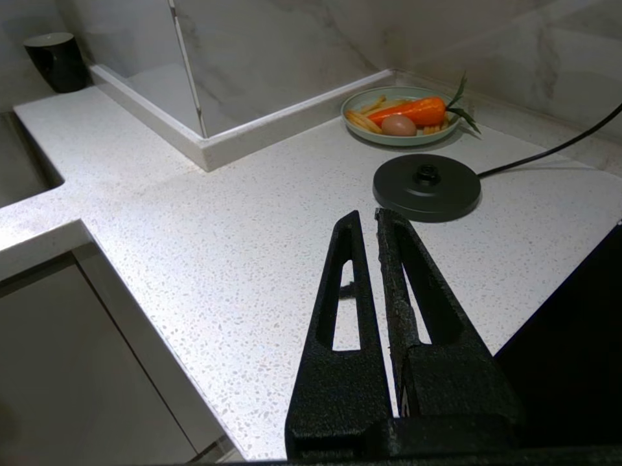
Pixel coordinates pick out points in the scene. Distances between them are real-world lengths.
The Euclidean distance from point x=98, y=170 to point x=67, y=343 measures 262 mm.
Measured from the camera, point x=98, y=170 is 647 mm away.
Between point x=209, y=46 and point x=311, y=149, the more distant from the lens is point x=311, y=149.
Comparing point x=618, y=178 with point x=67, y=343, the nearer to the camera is point x=618, y=178.
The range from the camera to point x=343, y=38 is 682 mm.
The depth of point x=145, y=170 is 637 mm.
